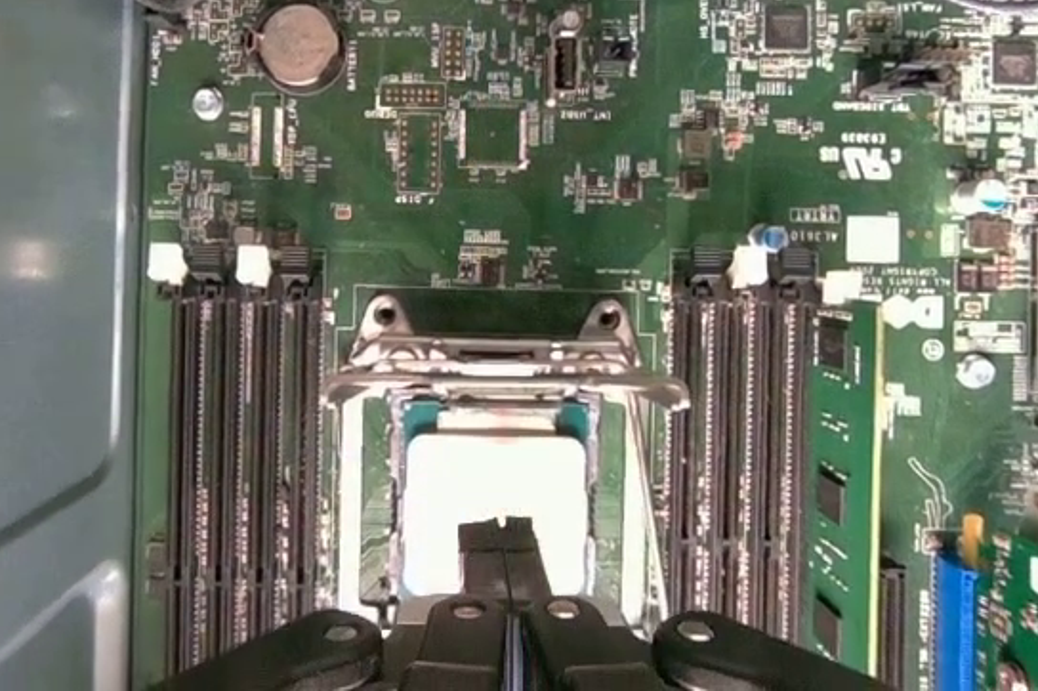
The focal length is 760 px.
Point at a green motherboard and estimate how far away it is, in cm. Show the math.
Location: (502, 136)
Edge pixels: (142, 311), (1032, 314)
Apparent size = √((1032 - 142)² + (314 - 311)²) = 890 px
True size ≈ 22.4 cm
Depth = focal length · true size / apparent size = 760 · 22.4 / 890 = 19.1 cm
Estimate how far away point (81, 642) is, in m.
0.18
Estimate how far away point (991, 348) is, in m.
0.19
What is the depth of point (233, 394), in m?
0.19
